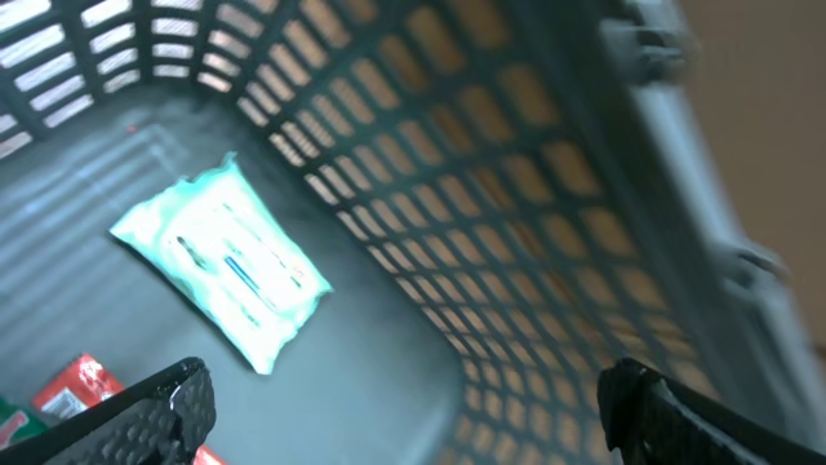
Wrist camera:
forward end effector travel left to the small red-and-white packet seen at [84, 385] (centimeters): 10.2
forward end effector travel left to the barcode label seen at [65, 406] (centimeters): 9.1
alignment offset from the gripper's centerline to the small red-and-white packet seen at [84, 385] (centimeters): left: 18.6 and down: 10.9
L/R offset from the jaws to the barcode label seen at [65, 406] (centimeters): left: 19.2
